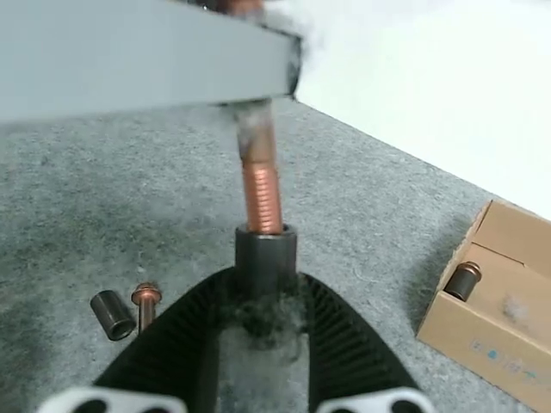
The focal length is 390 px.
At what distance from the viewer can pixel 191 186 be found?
0.42 meters

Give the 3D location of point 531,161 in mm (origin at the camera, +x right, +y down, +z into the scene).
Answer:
(272, -50, 431)

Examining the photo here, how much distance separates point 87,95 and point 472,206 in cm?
45.1

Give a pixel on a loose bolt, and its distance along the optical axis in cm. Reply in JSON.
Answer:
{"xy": [147, 304], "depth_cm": 27.8}

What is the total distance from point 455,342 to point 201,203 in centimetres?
26.0

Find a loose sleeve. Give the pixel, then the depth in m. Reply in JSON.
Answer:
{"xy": [113, 314], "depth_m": 0.264}

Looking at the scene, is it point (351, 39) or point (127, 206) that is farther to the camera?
point (351, 39)

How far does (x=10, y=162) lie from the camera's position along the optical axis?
425 millimetres

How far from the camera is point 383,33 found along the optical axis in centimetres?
50.8

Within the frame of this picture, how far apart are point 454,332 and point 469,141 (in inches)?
11.35

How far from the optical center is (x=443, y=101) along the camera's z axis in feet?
1.57

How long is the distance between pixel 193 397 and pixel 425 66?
49.5 centimetres

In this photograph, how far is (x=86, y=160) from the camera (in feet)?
1.46

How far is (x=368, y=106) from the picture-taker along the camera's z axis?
1.836 ft

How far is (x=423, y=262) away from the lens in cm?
35.6

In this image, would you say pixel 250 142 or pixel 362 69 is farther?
pixel 362 69

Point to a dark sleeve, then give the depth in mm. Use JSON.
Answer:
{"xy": [266, 256], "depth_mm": 105}

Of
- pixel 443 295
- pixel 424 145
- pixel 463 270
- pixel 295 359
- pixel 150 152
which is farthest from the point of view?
pixel 424 145

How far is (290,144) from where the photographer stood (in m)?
0.53

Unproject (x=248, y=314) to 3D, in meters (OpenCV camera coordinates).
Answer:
(-0.010, 0.029, 0.106)
